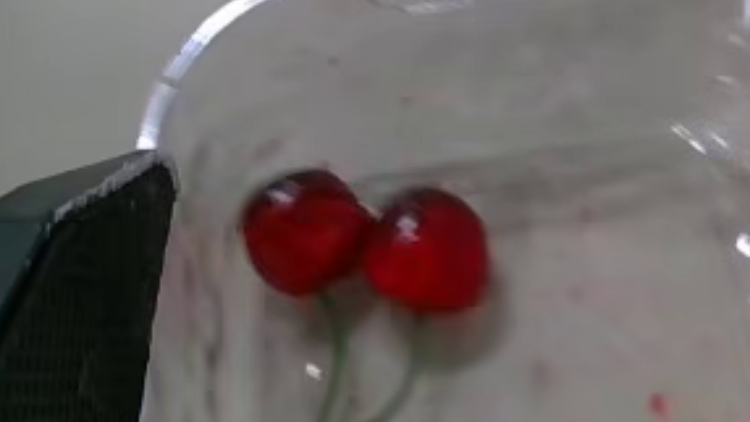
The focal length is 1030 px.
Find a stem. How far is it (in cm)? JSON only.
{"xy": [384, 418], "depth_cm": 24.9}
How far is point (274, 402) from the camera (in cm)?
25.3
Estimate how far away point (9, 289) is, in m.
0.07
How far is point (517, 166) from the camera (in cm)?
28.0
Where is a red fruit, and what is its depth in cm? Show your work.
Pixel: (423, 260)
Edges: (427, 190), (427, 313)
Apparent span = 313 - 190 = 123 px
Physical span ≈ 3.0 cm
Distance from the camera = focal length · physical span / apparent span = 1030 · 3.0 / 123 = 25.1 cm
